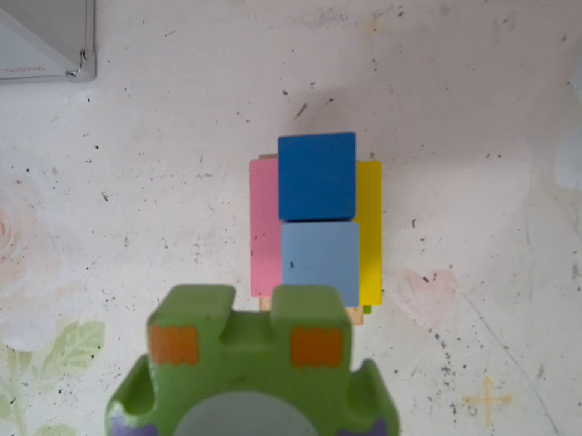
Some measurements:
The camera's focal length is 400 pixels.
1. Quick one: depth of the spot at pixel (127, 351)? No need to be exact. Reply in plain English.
The distance from the camera to the spot at pixel (127, 351) is 25 cm.
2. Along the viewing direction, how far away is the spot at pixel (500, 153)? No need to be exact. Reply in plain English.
The spot at pixel (500, 153) lies at roughly 24 cm from the camera.
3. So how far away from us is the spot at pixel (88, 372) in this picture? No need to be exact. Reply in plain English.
The photo places the spot at pixel (88, 372) at a depth of 25 cm.
